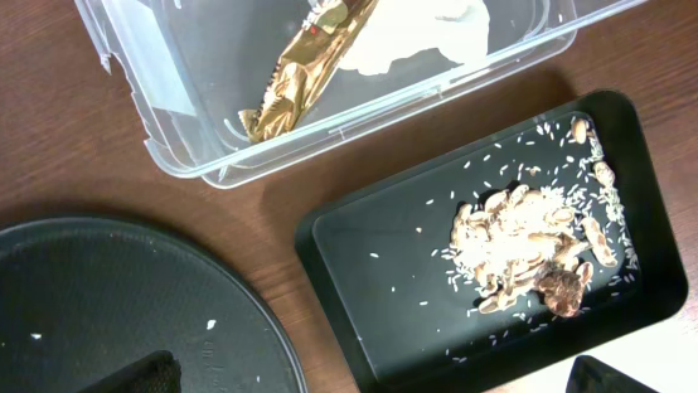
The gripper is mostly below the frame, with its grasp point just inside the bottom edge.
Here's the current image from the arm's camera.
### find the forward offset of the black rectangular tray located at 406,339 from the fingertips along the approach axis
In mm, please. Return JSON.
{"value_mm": 211}

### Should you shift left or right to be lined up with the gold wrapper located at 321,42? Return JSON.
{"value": "left"}

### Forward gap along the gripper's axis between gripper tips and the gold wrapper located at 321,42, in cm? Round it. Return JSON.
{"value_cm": 23}

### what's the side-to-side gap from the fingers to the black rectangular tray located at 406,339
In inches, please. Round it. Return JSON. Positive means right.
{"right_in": 1}

